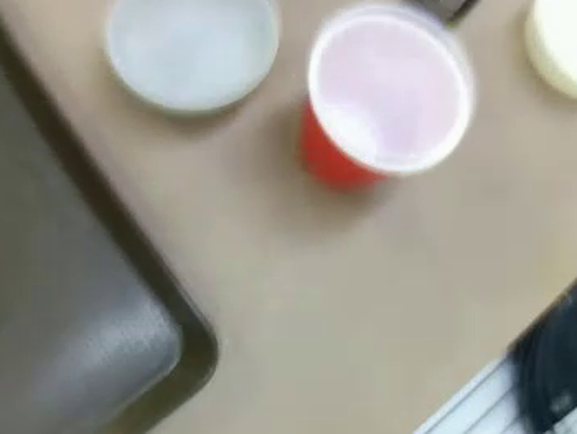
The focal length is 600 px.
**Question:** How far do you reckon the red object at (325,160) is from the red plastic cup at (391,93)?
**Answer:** 6.2 centimeters

